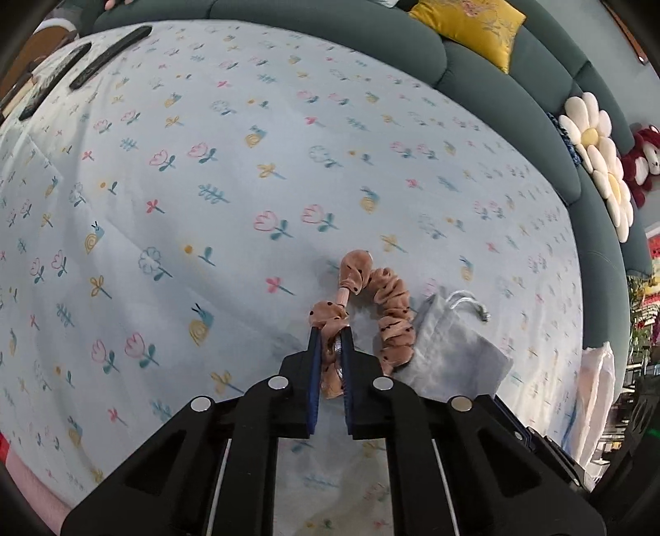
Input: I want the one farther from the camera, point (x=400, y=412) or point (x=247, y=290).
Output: Point (x=247, y=290).
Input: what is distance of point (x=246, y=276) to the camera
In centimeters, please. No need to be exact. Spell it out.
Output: Fourteen centimetres.
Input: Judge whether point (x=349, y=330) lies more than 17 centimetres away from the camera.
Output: No.
